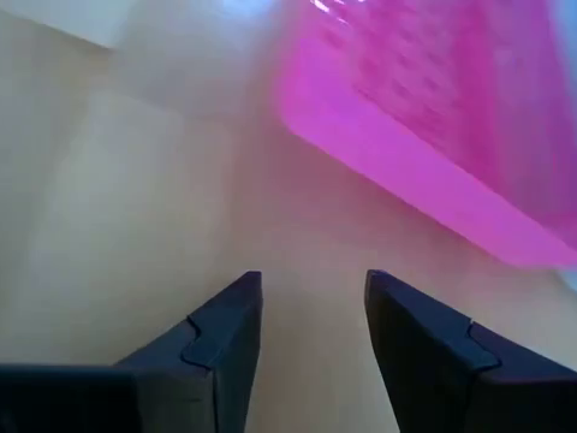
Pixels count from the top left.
The spot at pixel (x=210, y=187) — depth? I need it in centimetres. Reply in plain English.
=> That's 11.6 centimetres.
How far is the spot at pixel (x=153, y=283) from where the picture was taken? I need it in centimetres. Reply in plain English.
=> I'd estimate 9.8 centimetres.
How far off is the spot at pixel (x=327, y=383) from whoever took this picture? I need it in centimetres. Reply in plain English.
=> It's roughly 10.7 centimetres from the lens.
